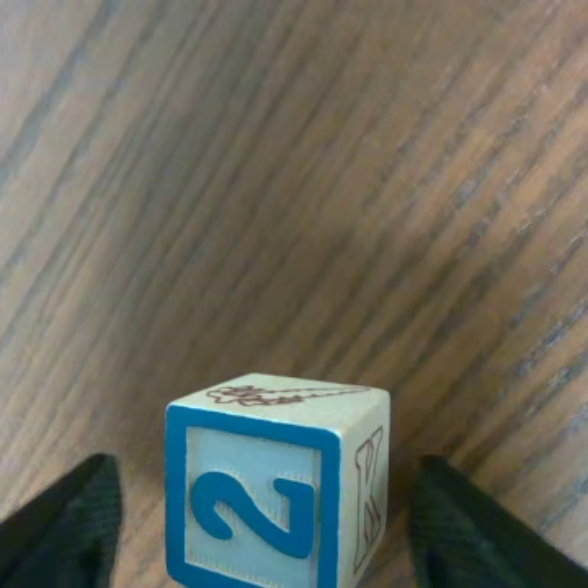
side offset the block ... Right by 0.003 meters
